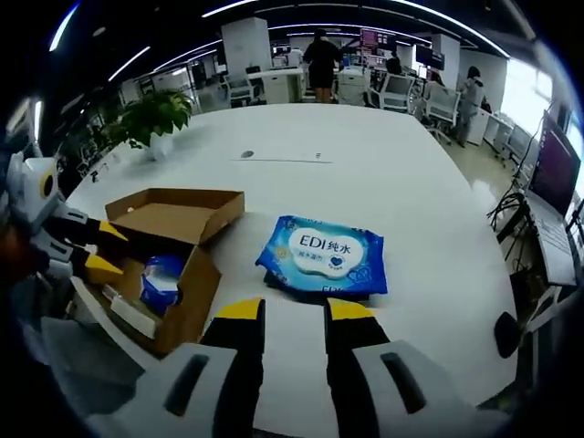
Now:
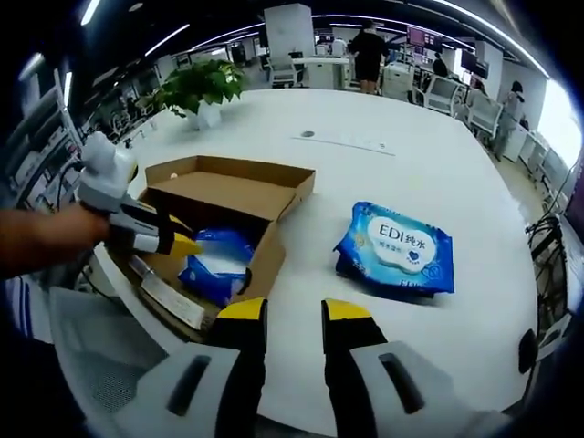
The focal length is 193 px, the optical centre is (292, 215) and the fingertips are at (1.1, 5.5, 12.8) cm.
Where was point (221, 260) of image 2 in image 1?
[168, 281]
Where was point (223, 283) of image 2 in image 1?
[168, 299]
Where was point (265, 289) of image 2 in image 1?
[202, 303]
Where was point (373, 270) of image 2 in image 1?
[295, 279]
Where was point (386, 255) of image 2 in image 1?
[305, 264]
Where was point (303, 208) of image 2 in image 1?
[235, 228]
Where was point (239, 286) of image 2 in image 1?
[174, 303]
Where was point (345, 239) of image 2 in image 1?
[263, 254]
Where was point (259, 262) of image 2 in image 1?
[188, 279]
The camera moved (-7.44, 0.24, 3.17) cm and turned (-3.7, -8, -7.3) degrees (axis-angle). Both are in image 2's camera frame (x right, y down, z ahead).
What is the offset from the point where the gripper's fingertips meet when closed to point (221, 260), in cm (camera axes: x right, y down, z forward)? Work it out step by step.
Same point in image 1: (168, 281)
Lens distortion: too large to triangulate
Estimated depth ≈ 22.5 cm
Right of the camera ≈ -8.9 cm
Down from the camera ≈ 5.7 cm
Offset = (right, down, depth) − fingertips = (-8.9, 5.7, 22.5) − (1.1, 5.5, 12.8) = (-10.0, 0.2, 9.7) cm
Between the fingers? no
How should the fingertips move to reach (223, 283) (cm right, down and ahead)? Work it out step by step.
Same point in image 1: (168, 299)
Lens distortion: too large to triangulate
Estimated depth ≈ 20.2 cm
Right of the camera ≈ -8.0 cm
Down from the camera ≈ 7.8 cm
Offset = (right, down, depth) − fingertips = (-8.0, 7.8, 20.2) − (1.1, 5.5, 12.8) = (-9.1, 2.3, 7.4) cm
Between the fingers? no
